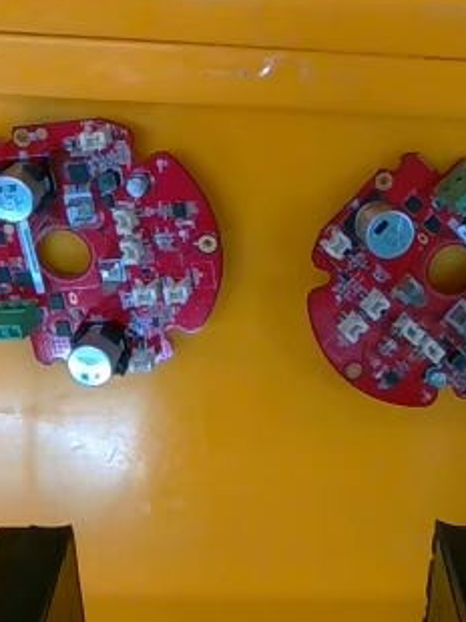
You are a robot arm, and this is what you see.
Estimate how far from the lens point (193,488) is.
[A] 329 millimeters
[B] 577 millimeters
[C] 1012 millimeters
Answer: [A]
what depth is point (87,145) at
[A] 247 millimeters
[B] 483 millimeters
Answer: [A]
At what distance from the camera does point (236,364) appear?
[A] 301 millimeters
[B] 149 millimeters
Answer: [A]
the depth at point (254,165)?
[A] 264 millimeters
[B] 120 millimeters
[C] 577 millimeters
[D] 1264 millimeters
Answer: [A]
